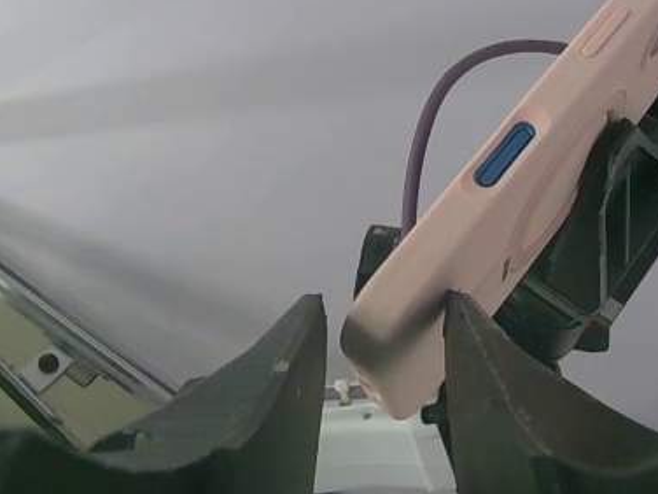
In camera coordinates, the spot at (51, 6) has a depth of 69.1 centimeters.
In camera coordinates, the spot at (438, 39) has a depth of 61.0 centimeters.
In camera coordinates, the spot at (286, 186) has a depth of 71.4 centimeters.
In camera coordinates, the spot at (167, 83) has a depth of 69.7 centimeters.
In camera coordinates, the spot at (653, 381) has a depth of 70.9 centimeters.
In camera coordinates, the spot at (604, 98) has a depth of 16.6 centimeters.
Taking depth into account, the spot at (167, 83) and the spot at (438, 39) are 27.7 centimeters apart.
